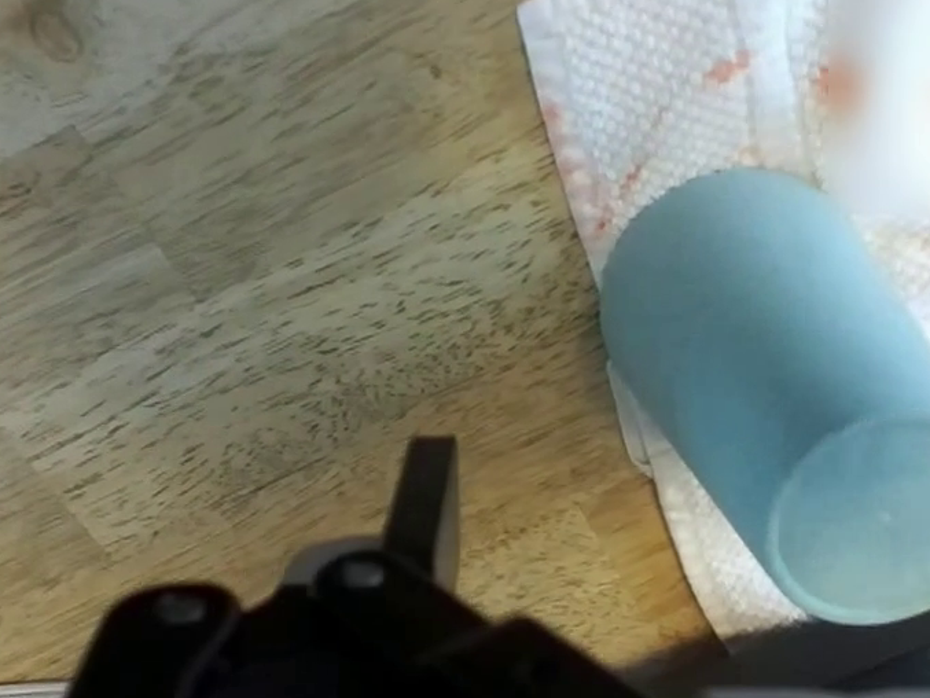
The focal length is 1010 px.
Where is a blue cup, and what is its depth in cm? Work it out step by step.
Position in the image: (778, 366)
Edges: (697, 477), (911, 316)
Size in the image = √((911 − 697)² + (477 − 316)²) = 268 px
True size ≈ 6.4 cm
Depth = focal length × true size / size in the image = 1010 × 6.4 / 268 = 24.1 cm
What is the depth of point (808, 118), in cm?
30.8
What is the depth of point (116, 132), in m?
0.301
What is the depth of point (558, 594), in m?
0.386
